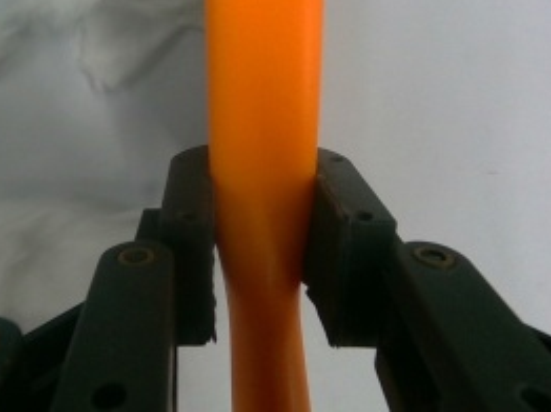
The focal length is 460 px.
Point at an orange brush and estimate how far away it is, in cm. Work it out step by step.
Pixel: (261, 66)
Opposite edges: (209, 159), (316, 159)
Size in the image = 316 - 209 = 107 px
Real size ≈ 2.1 cm
Depth = focal length · real size / size in the image = 460 · 2.1 / 107 = 9.0 cm
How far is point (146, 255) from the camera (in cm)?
7.4
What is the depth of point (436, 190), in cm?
17.5
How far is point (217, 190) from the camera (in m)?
0.093
